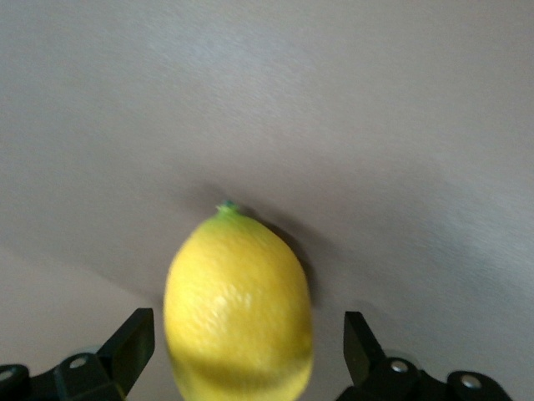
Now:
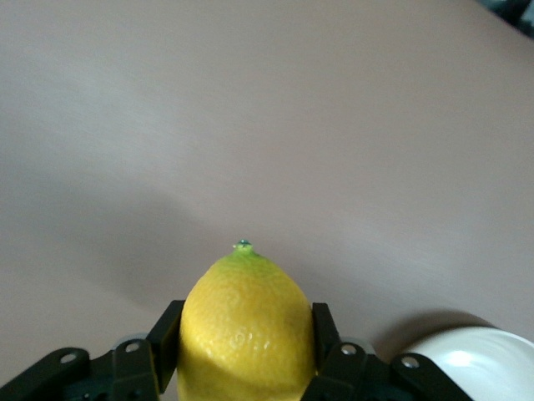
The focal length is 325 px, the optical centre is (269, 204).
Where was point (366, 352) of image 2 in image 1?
on the gripper
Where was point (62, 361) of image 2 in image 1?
on the gripper
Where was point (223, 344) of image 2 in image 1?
moved
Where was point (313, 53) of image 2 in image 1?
out of view
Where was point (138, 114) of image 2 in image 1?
out of view
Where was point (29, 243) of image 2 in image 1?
[390, 257]
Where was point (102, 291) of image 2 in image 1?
[481, 340]
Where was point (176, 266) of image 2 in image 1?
out of view
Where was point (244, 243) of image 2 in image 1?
moved
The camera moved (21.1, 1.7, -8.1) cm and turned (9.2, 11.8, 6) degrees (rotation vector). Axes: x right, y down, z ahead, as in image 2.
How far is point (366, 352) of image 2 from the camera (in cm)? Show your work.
Match in image 1: it moves with the camera, so can't triangulate
Depth by eye ~ 11.2 cm
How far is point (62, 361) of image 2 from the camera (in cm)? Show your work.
Match in image 1: it moves with the camera, so can't triangulate
Depth by eye ~ 10.5 cm
